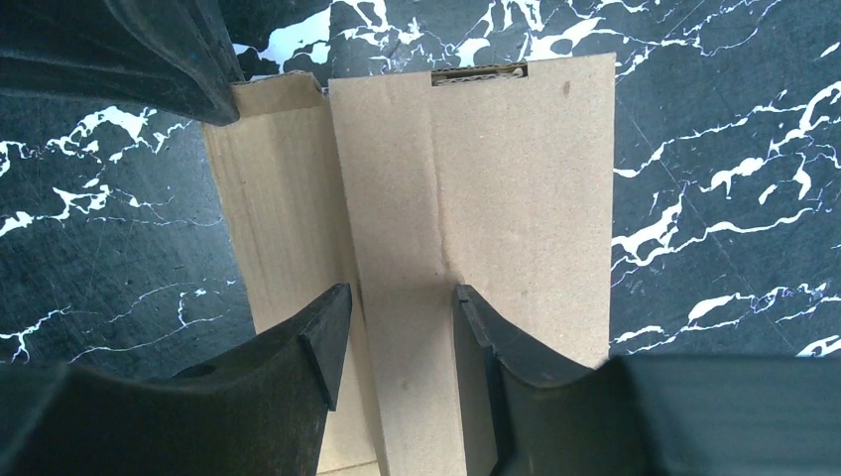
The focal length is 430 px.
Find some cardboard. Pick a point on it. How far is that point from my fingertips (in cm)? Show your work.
Where the fingertips would meet: at (398, 293), depth ~ 14.9 cm
Cardboard: at (468, 188), depth ~ 14.0 cm
Ahead = object depth - fingertip depth = 14.0 - 14.9 = -0.9 cm
Right of the fingertips ~ 2.3 cm
Down from the fingertips ~ -3.5 cm
Straight-line distance = sqrt(ahead**2 + right**2 + down**2) = sqrt((-0.9)**2 + 2.3**2 + (-3.5)**2) = 4.3 cm
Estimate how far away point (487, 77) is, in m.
0.131
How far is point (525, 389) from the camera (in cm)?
5.2
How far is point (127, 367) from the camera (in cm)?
18.9
